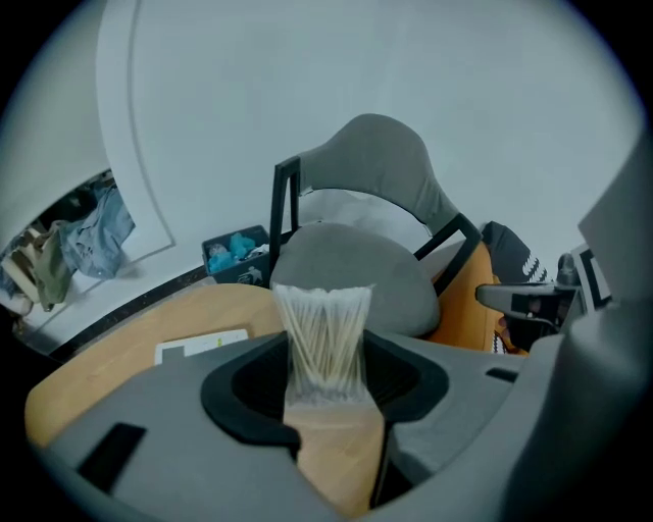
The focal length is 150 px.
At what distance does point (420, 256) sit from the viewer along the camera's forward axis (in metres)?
0.504

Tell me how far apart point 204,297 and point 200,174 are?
0.455 m

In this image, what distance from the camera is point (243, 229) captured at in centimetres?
59.3

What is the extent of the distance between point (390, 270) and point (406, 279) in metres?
0.051

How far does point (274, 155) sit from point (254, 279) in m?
0.519

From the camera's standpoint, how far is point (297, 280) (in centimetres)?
29.7

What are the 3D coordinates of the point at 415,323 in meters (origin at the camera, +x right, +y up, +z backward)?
(0.195, -0.144, -0.296)

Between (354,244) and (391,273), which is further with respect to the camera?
(354,244)

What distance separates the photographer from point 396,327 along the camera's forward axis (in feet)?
0.919

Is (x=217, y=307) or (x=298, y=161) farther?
(x=298, y=161)

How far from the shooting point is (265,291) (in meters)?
0.269

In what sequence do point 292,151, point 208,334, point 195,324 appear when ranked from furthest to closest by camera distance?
point 292,151 → point 195,324 → point 208,334

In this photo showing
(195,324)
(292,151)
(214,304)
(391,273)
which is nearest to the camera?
(195,324)

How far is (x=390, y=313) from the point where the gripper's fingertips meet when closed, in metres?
0.234

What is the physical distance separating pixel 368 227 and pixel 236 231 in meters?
0.760

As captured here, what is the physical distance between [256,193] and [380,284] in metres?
0.609

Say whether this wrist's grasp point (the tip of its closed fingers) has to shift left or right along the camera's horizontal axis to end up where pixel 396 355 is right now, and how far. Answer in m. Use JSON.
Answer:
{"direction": "right", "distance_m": 0.023}

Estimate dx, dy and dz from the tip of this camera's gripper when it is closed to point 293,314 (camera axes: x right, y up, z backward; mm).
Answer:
(-29, 18, 17)

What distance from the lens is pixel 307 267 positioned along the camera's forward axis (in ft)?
1.078

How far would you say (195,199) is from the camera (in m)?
0.444

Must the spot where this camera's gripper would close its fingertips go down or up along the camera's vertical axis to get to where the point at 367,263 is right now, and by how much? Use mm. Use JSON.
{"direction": "up", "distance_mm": 39}

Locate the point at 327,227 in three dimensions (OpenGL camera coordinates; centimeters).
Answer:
(0.2, 9.4, -47.5)

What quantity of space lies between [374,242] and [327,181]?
0.802 ft

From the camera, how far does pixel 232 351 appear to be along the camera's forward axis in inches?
2.33

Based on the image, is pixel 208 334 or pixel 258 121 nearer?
pixel 208 334

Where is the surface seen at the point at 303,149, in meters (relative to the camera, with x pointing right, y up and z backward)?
(-0.104, 0.497, -0.616)

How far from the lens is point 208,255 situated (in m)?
0.485
